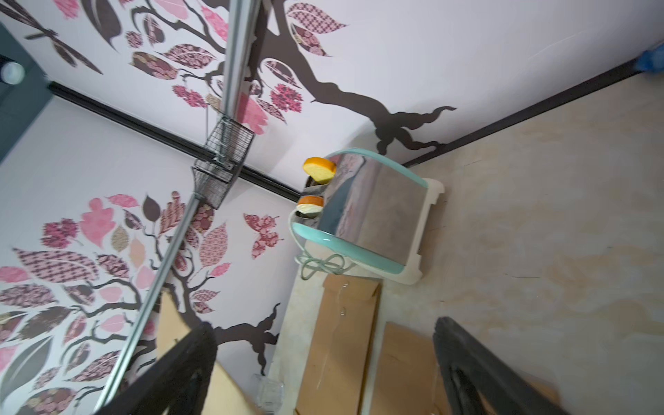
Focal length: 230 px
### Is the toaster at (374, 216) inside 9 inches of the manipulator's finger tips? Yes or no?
No.

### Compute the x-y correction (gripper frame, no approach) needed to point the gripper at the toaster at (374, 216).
3.1 inches right, 4.0 inches down.

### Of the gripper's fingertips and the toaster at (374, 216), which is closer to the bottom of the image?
The gripper's fingertips.

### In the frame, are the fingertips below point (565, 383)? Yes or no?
No.

